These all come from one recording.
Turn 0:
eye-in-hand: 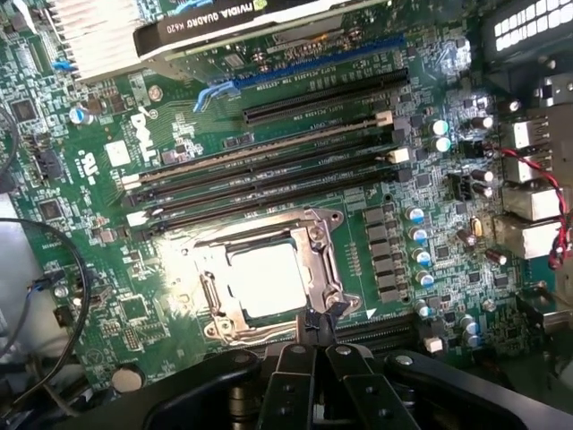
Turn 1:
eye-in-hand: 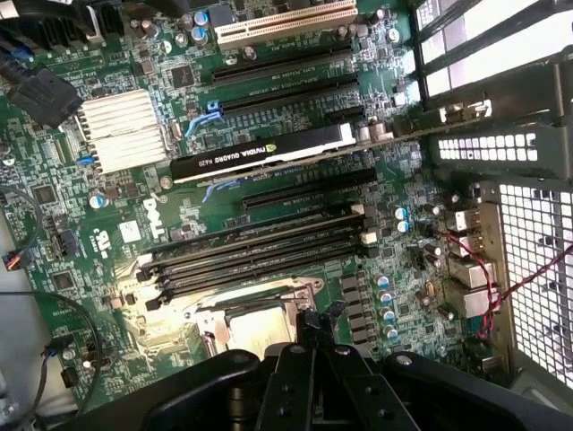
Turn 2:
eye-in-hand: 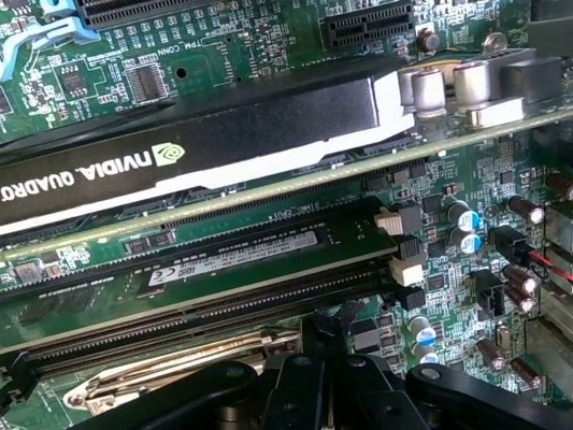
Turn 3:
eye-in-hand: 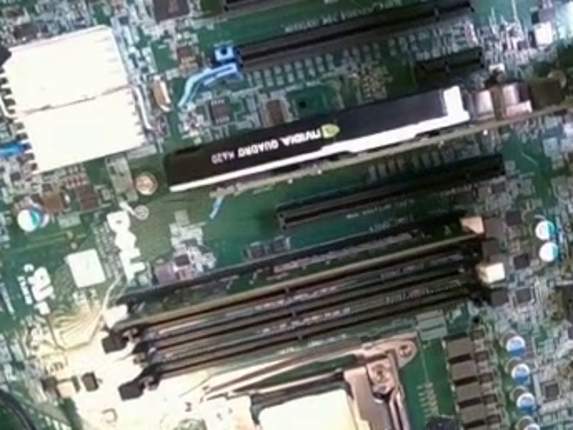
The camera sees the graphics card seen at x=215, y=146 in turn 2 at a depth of 2.6 inches.
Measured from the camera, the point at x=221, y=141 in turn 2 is 2.6 inches away.
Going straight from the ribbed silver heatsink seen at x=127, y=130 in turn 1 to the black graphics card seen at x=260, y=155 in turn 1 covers 4.1 inches.
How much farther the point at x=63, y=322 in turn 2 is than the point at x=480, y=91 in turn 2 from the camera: 1.8 inches.
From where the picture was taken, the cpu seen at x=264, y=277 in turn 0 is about 8.3 inches away.
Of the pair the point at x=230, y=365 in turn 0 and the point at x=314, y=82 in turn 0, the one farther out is the point at x=314, y=82 in turn 0.
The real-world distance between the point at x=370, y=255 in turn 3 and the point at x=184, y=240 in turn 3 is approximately 3.0 inches.
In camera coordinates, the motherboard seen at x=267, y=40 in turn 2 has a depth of 4.9 inches.
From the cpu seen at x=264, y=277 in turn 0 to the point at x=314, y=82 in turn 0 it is 4.5 inches.
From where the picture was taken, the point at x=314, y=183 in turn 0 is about 8.0 inches away.
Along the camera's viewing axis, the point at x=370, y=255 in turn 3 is 9.3 inches out.
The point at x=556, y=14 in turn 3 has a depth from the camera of 9.8 inches.
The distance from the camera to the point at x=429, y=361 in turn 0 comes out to 3.9 inches.
